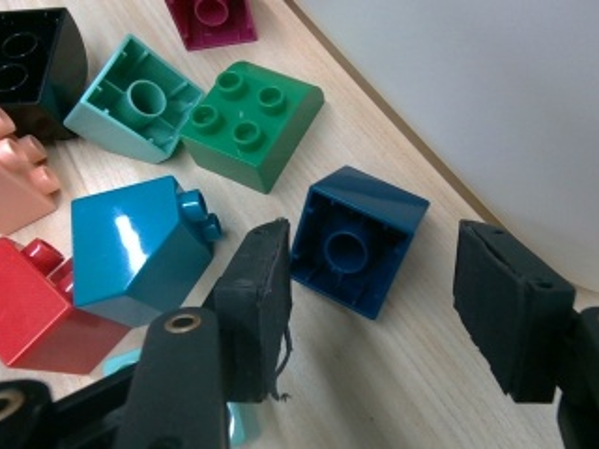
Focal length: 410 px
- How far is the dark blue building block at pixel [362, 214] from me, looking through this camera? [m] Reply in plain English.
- From where the picture was taken, the dark blue building block at pixel [362, 214] is about 0.110 m away.
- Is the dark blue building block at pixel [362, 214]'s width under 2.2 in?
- yes
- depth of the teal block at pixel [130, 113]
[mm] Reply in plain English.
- Along the camera's viewing axis, the teal block at pixel [130, 113] is 141 mm out.
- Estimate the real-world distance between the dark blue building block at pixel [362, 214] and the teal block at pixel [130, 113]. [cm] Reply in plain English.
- Taking depth into account, the dark blue building block at pixel [362, 214] and the teal block at pixel [130, 113] are 9.2 cm apart.
